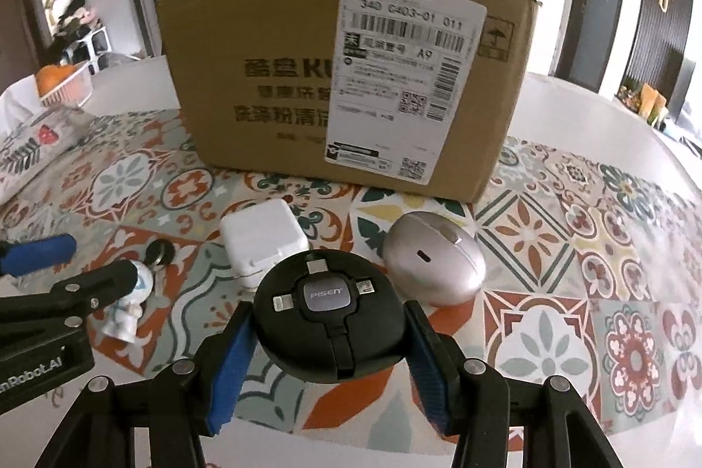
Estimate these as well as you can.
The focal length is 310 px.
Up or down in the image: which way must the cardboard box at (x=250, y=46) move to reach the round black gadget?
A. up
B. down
B.
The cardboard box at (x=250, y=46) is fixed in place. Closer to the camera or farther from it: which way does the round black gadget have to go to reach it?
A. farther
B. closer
A.
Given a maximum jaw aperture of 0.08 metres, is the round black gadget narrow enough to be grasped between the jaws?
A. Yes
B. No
A.
